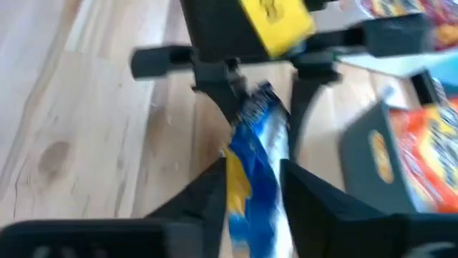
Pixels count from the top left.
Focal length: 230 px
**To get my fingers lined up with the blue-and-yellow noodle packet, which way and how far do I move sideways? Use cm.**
Around 0.1 cm to the right.

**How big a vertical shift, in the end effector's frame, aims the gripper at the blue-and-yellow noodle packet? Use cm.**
0.5 cm up relative to the gripper axis.

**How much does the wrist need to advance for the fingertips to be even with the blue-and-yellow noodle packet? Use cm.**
Still 1.1 cm.

